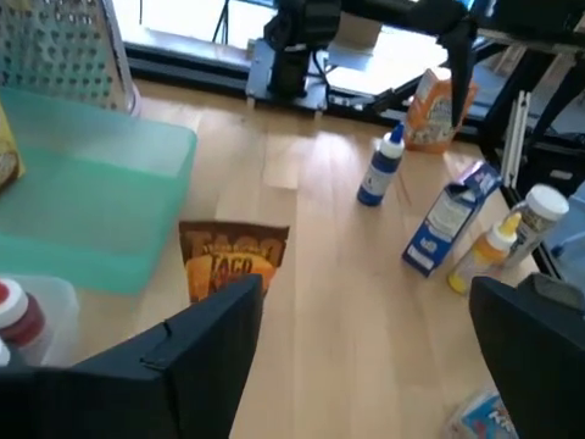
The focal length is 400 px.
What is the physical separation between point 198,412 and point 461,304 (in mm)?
421

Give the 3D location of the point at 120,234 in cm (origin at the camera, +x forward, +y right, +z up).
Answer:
(41.6, -17.3, -1.6)

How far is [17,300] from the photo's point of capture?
0.254 m

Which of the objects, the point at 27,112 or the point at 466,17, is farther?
the point at 27,112

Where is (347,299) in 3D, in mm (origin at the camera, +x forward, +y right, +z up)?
(410, 59, -84)

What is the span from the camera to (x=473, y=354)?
15.35 inches

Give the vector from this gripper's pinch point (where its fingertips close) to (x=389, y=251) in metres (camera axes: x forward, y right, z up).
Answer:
(0.357, 0.096, -0.019)

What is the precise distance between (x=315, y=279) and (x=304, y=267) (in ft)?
0.060

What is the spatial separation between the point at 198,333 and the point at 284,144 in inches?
20.26

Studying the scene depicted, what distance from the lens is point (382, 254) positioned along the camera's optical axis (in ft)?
1.515

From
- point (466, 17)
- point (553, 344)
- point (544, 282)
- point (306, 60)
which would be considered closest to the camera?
point (553, 344)

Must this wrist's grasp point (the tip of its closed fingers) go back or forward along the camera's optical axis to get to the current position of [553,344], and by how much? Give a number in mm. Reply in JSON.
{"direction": "back", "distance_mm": 41}

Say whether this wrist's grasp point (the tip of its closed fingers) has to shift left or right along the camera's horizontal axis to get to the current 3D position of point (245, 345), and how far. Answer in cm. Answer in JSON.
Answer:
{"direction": "left", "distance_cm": 3.1}

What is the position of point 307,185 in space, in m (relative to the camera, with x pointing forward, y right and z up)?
(0.519, 0.021, 0.044)

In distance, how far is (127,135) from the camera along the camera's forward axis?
0.457 metres

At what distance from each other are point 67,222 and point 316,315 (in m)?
0.265

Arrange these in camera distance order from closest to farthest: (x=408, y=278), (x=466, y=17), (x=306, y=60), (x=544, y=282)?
1. (x=466, y=17)
2. (x=544, y=282)
3. (x=408, y=278)
4. (x=306, y=60)

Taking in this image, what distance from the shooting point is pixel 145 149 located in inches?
18.29

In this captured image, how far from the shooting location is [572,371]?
63mm

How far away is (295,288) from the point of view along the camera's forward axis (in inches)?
16.10

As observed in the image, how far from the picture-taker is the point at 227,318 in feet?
0.265

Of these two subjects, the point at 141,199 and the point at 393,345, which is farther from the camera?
the point at 141,199

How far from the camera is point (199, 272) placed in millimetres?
325

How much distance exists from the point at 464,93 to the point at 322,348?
26.8 centimetres

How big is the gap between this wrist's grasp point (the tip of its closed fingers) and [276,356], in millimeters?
270

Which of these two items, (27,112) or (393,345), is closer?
(393,345)
